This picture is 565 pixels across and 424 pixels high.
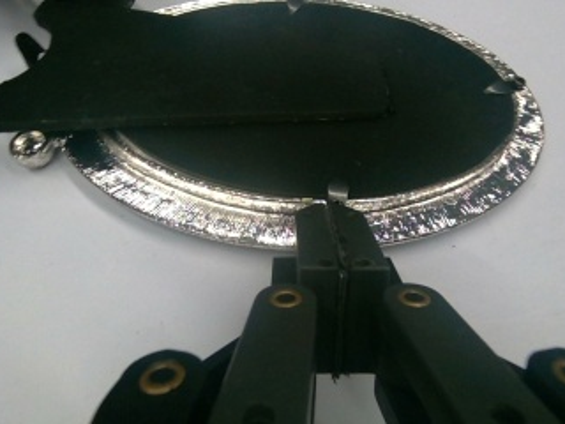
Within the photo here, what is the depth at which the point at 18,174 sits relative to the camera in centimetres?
12.5

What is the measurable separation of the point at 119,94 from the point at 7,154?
1.79 inches

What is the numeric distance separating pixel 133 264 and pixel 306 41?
11.2 cm

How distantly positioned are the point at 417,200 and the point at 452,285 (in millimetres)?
31

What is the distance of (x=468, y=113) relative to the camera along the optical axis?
0.440ft

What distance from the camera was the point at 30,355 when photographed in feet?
0.32

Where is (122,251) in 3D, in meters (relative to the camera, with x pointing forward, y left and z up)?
(0.113, 0.046, -0.012)

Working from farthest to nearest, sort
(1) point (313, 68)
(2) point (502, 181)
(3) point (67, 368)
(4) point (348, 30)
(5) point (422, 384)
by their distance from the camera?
1. (4) point (348, 30)
2. (1) point (313, 68)
3. (2) point (502, 181)
4. (3) point (67, 368)
5. (5) point (422, 384)

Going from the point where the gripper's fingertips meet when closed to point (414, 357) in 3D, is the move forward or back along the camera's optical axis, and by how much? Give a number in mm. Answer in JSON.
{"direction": "back", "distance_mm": 57}

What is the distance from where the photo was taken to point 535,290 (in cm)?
11.2

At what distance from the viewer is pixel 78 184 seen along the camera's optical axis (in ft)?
0.38

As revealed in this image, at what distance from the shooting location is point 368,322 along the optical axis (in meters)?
0.07

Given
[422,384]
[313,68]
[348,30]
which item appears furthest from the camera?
[348,30]

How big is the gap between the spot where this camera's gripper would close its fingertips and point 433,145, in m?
0.04

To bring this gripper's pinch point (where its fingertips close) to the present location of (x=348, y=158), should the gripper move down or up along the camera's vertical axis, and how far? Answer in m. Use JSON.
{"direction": "up", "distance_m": 0.022}

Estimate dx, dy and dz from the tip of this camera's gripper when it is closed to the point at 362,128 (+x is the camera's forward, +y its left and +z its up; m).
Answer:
(0.011, -0.014, 0.033)

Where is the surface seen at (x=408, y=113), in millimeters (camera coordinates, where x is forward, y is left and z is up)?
(130, -43, 34)

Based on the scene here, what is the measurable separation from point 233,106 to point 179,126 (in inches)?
0.70

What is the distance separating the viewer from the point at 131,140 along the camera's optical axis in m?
0.11

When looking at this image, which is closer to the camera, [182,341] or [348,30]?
[182,341]

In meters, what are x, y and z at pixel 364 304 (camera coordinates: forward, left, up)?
(0.073, -0.016, -0.018)

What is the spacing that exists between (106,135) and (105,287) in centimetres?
4.2

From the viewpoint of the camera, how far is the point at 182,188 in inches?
3.91

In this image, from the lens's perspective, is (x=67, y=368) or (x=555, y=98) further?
(x=555, y=98)

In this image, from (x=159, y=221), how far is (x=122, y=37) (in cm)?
8.6

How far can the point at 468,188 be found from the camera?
107mm

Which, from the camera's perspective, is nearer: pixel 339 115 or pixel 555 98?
pixel 339 115
